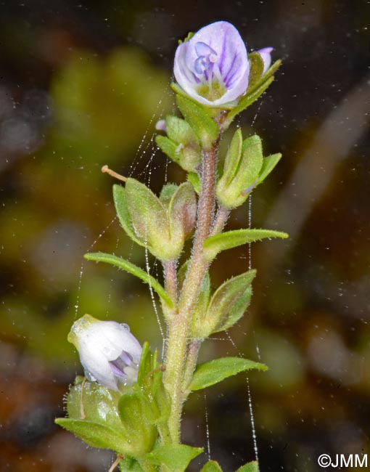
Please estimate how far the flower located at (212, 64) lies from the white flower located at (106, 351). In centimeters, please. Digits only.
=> 1.8
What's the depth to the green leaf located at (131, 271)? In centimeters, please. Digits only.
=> 6.1
